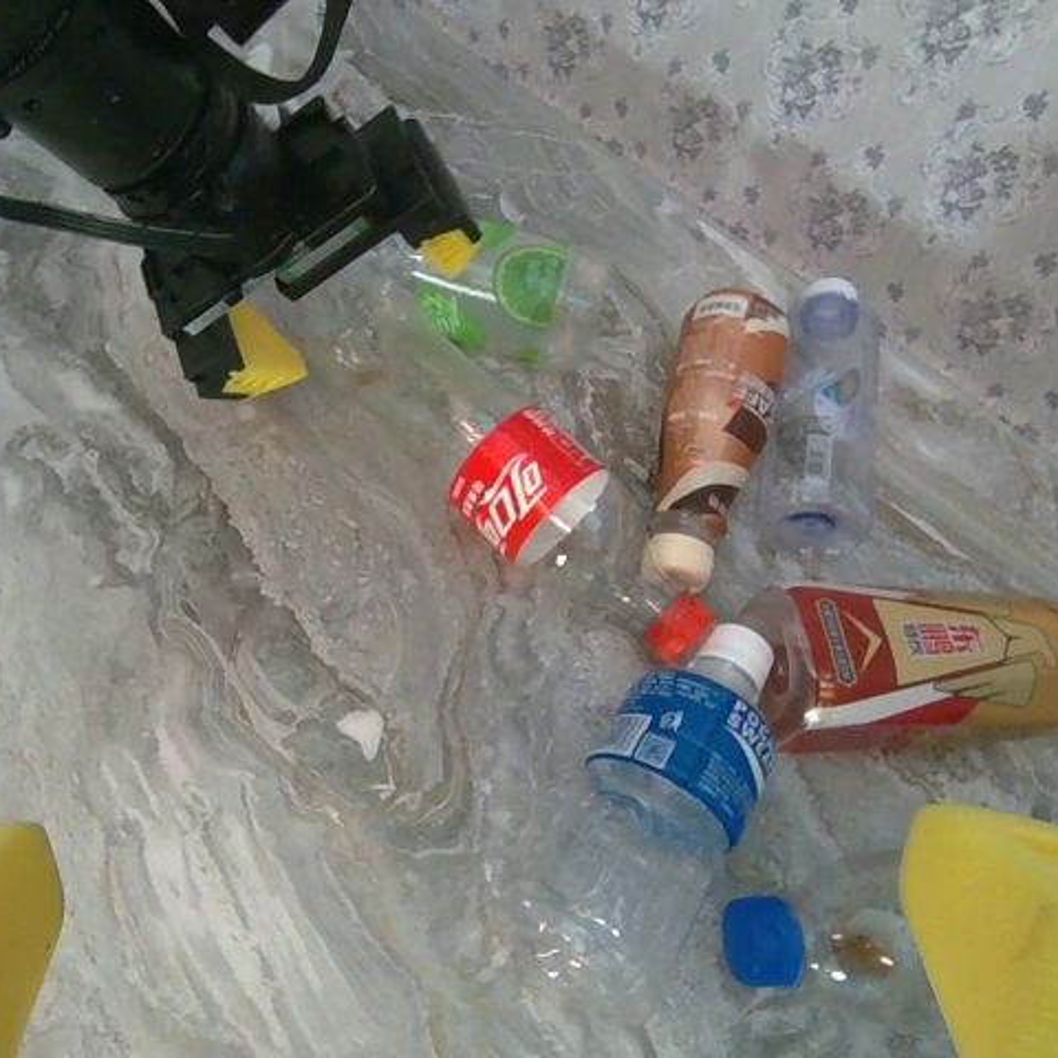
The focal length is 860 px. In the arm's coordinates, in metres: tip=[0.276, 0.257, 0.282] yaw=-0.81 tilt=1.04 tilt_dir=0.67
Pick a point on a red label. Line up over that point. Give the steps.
Red label: at (525, 483)
Going straight down, the gripper lands at: (366, 1033)
Gap right in the picture ~ 0.055 m
Gap up in the picture ~ 0.204 m
Picture right, in the arm's axes = (cos(yaw), sin(yaw)) = (cos(-0.81), sin(-0.81)) = (0.689, -0.724)
Picture up, in the arm's axes = (-sin(yaw), cos(yaw)) = (0.724, 0.689)
Move = gap right * picture right + gap up * picture up = 0.055 * (0.689, -0.724) + 0.204 * (0.724, 0.689) = (0.186, 0.101) m
Target = tip + move = (0.276, 0.257) + (0.186, 0.101) = (0.462, 0.358) m
Distance to move = sqrt(0.186**2 + 0.101**2) = 0.212 m
Lined up before moving (within 0.02 m)? 0.212 >= 0.02, so no
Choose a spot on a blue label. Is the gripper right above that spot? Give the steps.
Blue label: at (679, 763)
Going straight down, the gripper lands at: (366, 1033)
Gap right in the picture ~ 0.107 m
Gap up in the picture ~ 0.082 m
Picture right, in the arm's axes = (cos(yaw), sin(yaw)) = (cos(-0.81), sin(-0.81)) = (0.689, -0.724)
Picture up, in the arm's axes = (-sin(yaw), cos(yaw)) = (0.724, 0.689)
Move = gap right * picture right + gap up * picture up = 0.107 * (0.689, -0.724) + 0.082 * (0.724, 0.689) = (0.133, -0.021) m
Target = tip + move = (0.276, 0.257) + (0.133, -0.021) = (0.409, 0.236) m
Distance to move = sqrt(0.133**2 + (-0.021)**2) = 0.135 m
Lined up (within 0.02 m)? 0.135 >= 0.02, so no
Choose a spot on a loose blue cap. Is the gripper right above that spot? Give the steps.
Loose blue cap: at (763, 944)
Going straight down, the gripper lands at: (366, 1033)
Gap right in the picture ~ 0.139 m
Gap up in the picture ~ 0.025 m
Picture right, in the arm's axes = (cos(yaw), sin(yaw)) = (cos(-0.81), sin(-0.81)) = (0.689, -0.724)
Picture up, in the arm's axes = (-sin(yaw), cos(yaw)) = (0.724, 0.689)
Move = gap right * picture right + gap up * picture up = 0.139 * (0.689, -0.724) + 0.025 * (0.724, 0.689) = (0.114, -0.083) m
Target = tip + move = (0.276, 0.257) + (0.114, -0.083) = (0.390, 0.174) m
Distance to move = sqrt(0.114**2 + (-0.083)**2) = 0.141 m
Lined up (within 0.02 m)? 0.141 >= 0.02, so no
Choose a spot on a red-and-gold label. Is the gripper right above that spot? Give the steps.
Red-and-gold label: at (931, 657)
Going straight down, the gripper lands at: (366, 1033)
Gap right in the picture ~ 0.222 m
Gap up in the picture ~ 0.129 m
Picture right, in the arm's axes = (cos(yaw), sin(yaw)) = (cos(-0.81), sin(-0.81)) = (0.689, -0.724)
Picture up, in the arm's axes = (-sin(yaw), cos(yaw)) = (0.724, 0.689)
Move = gap right * picture right + gap up * picture up = 0.222 * (0.689, -0.724) + 0.129 * (0.724, 0.689) = (0.246, -0.072) m
Target = tip + move = (0.276, 0.257) + (0.246, -0.072) = (0.522, 0.185) m
Distance to move = sqrt(0.246**2 + (-0.072)**2) = 0.256 m
Lined up (within 0.02 m)? 0.256 >= 0.02, so no
